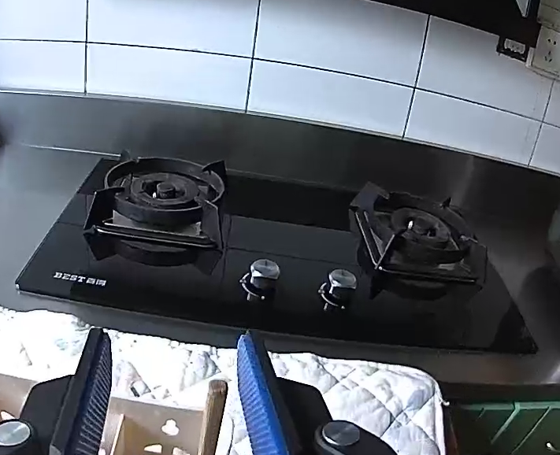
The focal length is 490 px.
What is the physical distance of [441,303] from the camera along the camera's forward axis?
0.712 m

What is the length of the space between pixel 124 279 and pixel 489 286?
590 millimetres

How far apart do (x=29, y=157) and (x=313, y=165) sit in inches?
22.90

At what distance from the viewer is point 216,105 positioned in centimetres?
94.4

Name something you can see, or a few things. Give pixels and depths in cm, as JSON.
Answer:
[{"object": "holder", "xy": [164, 452], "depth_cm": 29.1}]

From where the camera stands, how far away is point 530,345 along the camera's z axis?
0.660 m

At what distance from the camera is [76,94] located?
35.44 inches

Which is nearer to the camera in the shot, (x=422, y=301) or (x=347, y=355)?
(x=347, y=355)

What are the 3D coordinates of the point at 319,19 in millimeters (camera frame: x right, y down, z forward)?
(89, -391, 864)

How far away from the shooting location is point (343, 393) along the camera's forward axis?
1.622 feet

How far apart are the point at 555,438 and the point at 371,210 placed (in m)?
0.515

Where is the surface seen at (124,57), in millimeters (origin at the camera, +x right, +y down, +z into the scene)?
(-295, -338, 882)

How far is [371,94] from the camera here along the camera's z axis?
942 millimetres

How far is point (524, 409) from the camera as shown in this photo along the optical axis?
0.610 m

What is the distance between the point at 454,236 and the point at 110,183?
57.5 centimetres

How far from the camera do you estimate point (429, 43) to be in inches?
34.99

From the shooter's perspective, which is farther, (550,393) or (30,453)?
(550,393)

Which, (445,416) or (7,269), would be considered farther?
(7,269)
